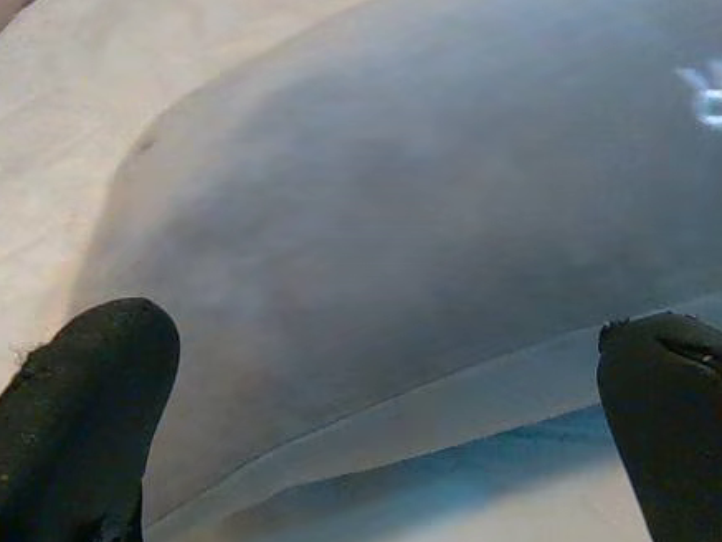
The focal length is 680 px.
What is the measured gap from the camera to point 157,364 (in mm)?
95

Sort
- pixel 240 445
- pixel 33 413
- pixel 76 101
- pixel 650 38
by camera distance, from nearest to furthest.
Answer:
pixel 33 413
pixel 240 445
pixel 650 38
pixel 76 101

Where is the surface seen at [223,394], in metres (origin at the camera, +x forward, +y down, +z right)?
(0.176, 0.032, -0.036)

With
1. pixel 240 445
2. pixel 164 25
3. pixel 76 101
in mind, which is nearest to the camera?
pixel 240 445

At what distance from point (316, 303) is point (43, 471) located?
0.391 ft

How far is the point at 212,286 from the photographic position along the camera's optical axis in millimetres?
183

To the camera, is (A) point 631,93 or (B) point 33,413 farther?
(A) point 631,93

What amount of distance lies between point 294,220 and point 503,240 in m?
0.06

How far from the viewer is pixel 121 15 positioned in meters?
0.77

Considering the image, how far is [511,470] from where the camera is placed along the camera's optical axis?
279mm

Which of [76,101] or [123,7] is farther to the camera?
[123,7]

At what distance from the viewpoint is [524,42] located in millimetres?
206

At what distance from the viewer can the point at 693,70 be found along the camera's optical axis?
0.19m

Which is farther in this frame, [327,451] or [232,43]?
[232,43]

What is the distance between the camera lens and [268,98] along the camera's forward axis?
21.5 centimetres

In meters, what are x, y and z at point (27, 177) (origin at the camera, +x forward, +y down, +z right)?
(0.536, -0.074, -0.267)

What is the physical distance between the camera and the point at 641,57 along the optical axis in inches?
7.75

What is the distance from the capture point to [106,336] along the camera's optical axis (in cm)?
8.5

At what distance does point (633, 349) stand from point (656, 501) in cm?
2.0

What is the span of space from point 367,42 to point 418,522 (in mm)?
181

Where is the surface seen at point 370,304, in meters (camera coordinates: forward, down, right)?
(0.179, 0.009, 0.002)

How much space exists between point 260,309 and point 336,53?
0.09 metres

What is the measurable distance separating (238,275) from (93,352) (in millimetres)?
103
